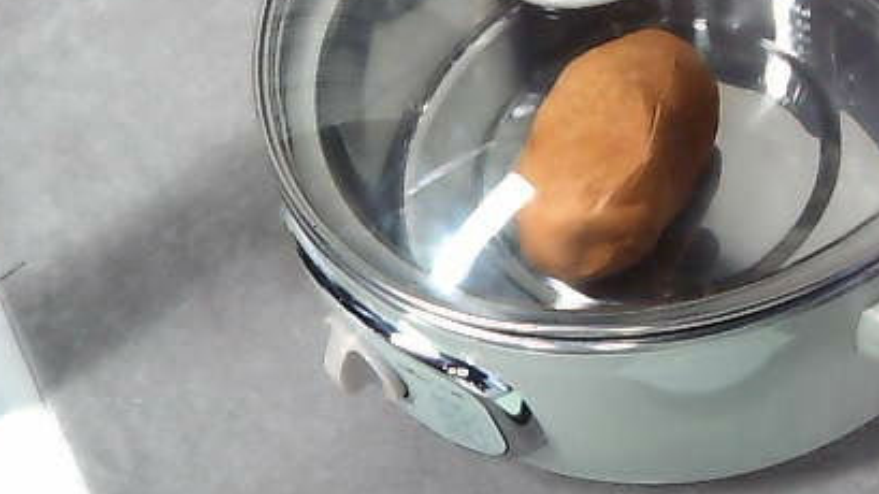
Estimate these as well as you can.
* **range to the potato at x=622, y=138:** 31cm
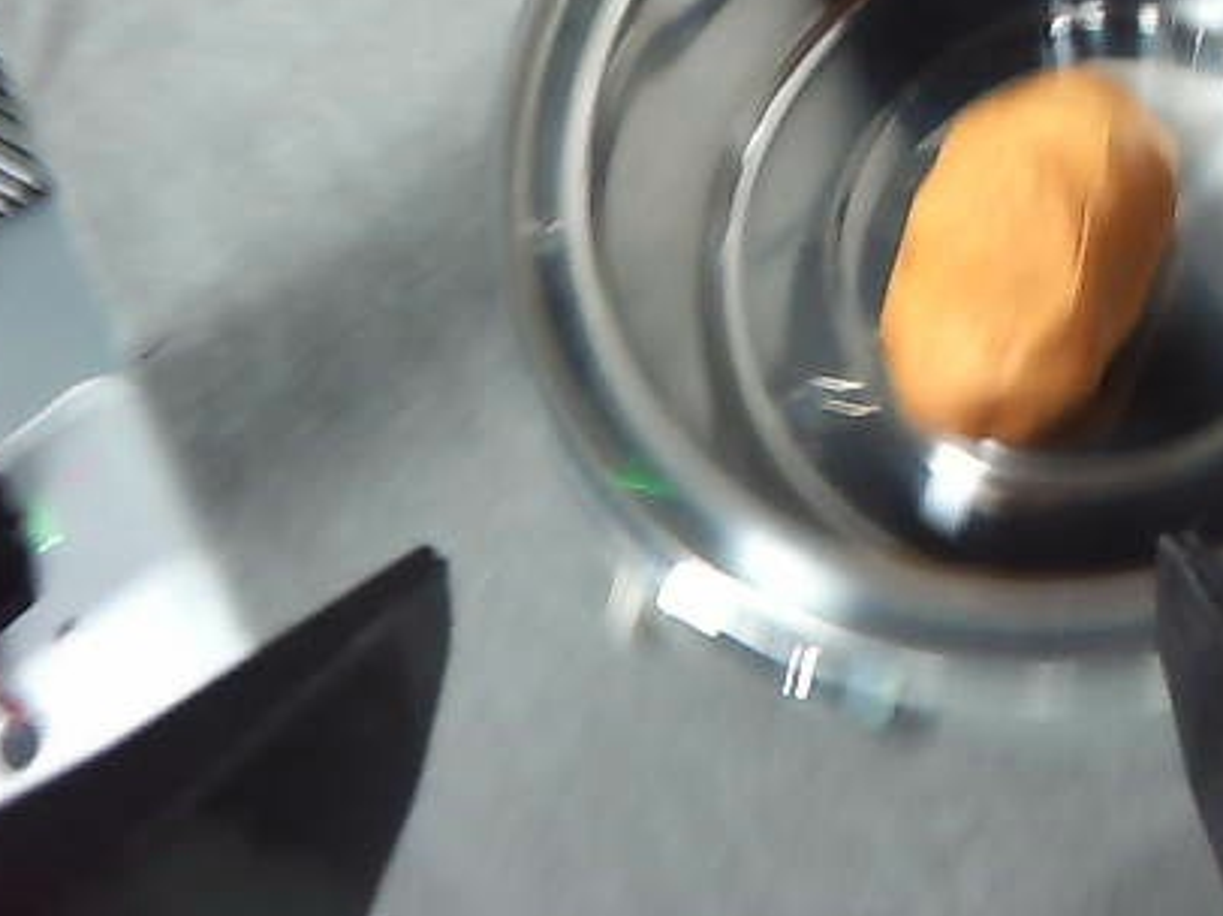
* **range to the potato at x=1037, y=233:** 30cm
